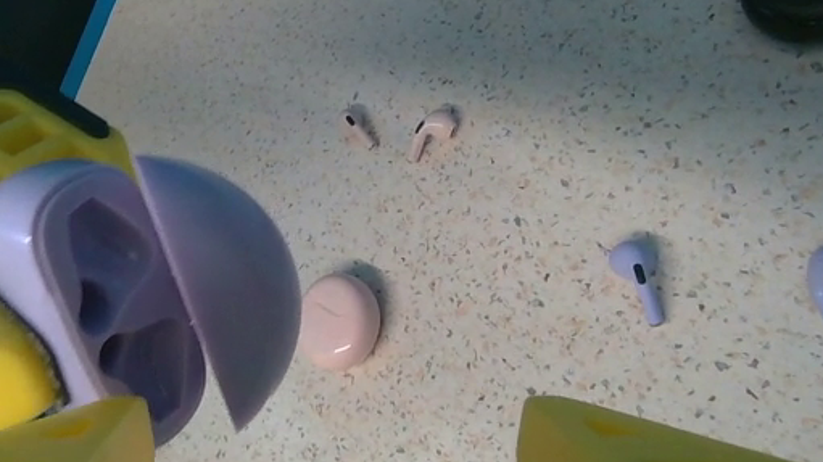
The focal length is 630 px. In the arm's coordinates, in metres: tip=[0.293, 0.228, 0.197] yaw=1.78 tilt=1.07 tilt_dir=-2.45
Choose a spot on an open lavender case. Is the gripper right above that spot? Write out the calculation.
Open lavender case: at (129, 284)
Where the gripper would land: (670, 454)
Offset right in the image: about -0.018 m
Offset up in the image: about 0.019 m
Image right, in the arm's axes = (cos(yaw), sin(yaw)) = (cos(1.78), sin(1.78)) = (-0.208, 0.978)
Image up, in the arm's axes = (-sin(yaw), cos(yaw)) = (-0.978, -0.208)
Move = offset right * image right + offset up * image up = -0.018 * (-0.208, 0.978) + 0.019 * (-0.978, -0.208) = (-0.015, -0.022) m
Target = tip + move = (0.293, 0.228) + (-0.015, -0.022) = (0.278, 0.206) m
Distance to move = sqrt((-0.015)^2 + (-0.022)^2) = 0.027 m
Lined up (within 0.02 m)? 0.027 >= 0.02, so no
